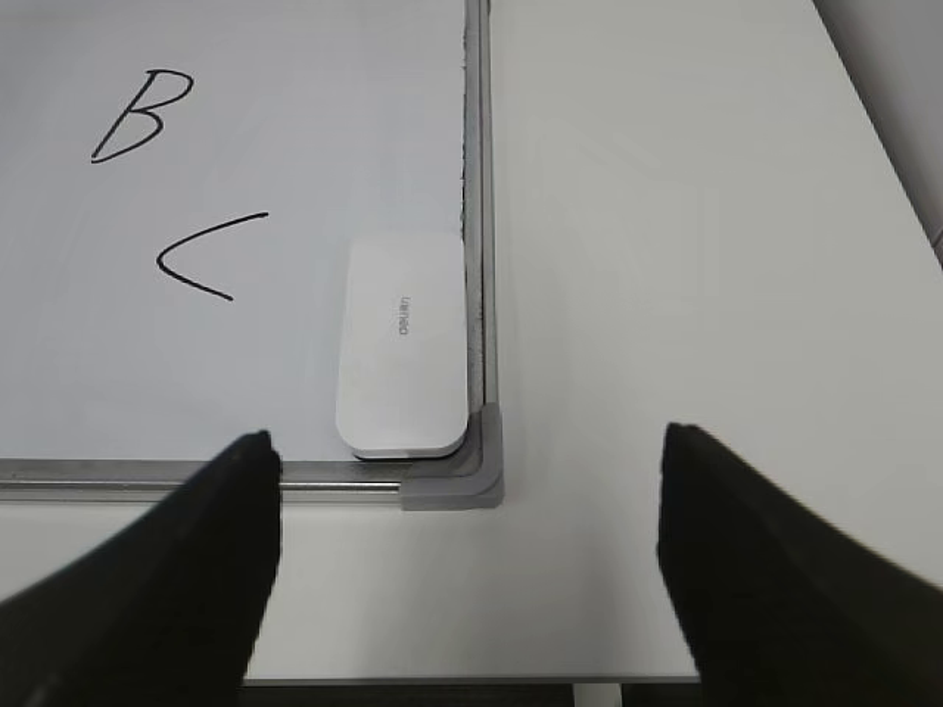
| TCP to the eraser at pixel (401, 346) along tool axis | 220 millimeters |
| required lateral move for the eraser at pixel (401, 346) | left |
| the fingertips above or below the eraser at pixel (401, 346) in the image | below |
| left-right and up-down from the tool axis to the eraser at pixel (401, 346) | left 29 millimeters and down 83 millimeters |
